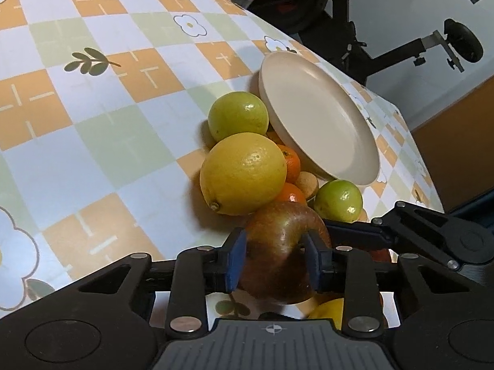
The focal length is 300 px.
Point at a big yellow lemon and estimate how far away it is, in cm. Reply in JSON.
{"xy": [242, 174], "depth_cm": 18.1}
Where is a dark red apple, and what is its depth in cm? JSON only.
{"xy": [281, 255], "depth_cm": 14.9}
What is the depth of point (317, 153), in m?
0.33
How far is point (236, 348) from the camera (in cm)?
5.4
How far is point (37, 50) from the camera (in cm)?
16.2
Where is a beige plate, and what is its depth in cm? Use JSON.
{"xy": [317, 126], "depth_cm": 36.3}
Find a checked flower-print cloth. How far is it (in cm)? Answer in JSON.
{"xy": [59, 73], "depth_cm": 17.0}
